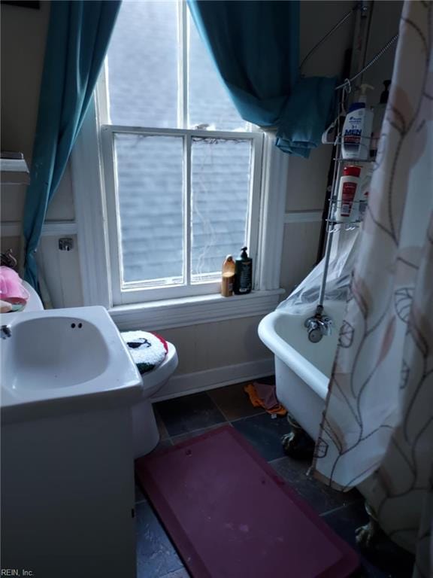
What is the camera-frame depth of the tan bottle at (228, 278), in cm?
194.6
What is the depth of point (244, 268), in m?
1.951
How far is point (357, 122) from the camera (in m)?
1.434
